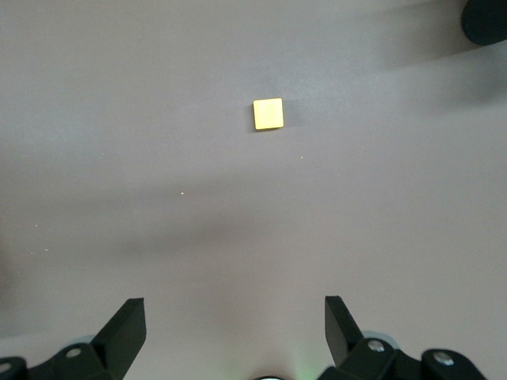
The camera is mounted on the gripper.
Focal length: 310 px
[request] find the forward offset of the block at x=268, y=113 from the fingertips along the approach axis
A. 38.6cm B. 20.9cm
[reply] A
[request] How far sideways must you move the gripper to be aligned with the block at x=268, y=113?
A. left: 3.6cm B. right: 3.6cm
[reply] B
